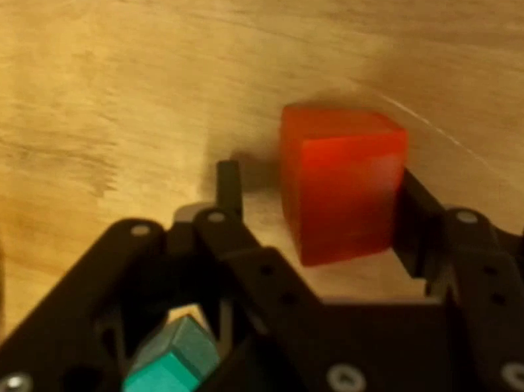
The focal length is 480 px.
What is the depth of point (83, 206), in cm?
20.0
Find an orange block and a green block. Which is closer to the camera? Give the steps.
Orange block: pixel (343, 145), depth ≈ 13.6 cm
Green block: pixel (175, 361), depth ≈ 16.6 cm
Comparison: 13.6 < 16.6
Closer to the camera: orange block
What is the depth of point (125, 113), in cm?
18.2
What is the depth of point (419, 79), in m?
0.154
